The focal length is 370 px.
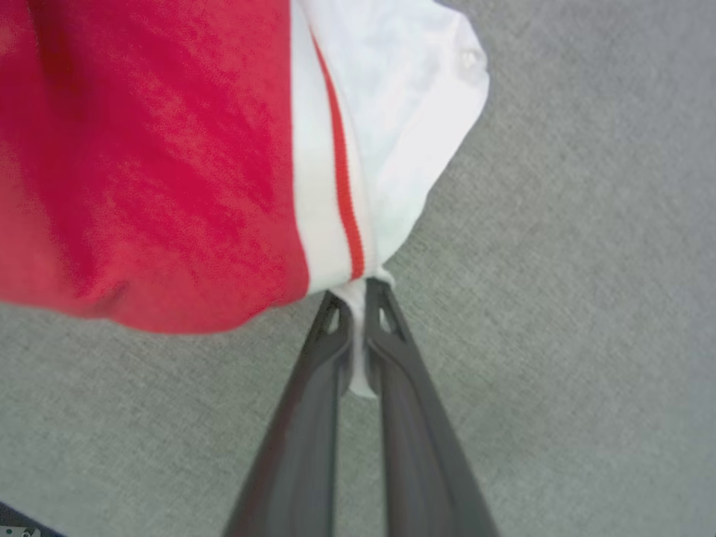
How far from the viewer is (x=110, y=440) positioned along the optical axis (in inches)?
4.54

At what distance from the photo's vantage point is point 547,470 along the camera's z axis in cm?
15.6

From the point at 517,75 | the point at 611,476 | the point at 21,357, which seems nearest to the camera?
the point at 21,357

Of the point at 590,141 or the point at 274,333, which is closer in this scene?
the point at 274,333

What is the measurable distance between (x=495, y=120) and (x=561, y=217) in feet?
0.157

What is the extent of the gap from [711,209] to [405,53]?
0.178 metres

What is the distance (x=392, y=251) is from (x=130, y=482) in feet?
0.387

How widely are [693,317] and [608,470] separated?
87 mm

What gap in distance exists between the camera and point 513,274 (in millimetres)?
142

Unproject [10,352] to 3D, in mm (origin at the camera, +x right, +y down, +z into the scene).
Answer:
(-105, 25, 104)

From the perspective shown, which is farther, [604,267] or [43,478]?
[604,267]

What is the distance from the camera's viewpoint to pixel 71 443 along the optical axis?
0.370ft

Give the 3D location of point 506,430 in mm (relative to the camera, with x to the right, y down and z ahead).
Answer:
(60, 66, 148)

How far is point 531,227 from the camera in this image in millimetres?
142

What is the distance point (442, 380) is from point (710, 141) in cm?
18.4

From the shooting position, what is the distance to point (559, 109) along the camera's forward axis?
14.3 cm

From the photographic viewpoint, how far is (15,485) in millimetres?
111

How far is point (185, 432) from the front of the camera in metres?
0.119

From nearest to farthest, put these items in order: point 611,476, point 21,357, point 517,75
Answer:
1. point 21,357
2. point 517,75
3. point 611,476

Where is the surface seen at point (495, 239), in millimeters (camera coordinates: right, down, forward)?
(52, -11, 138)

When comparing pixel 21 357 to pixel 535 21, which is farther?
pixel 535 21

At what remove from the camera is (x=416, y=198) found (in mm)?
126

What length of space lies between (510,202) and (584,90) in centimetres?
6.0
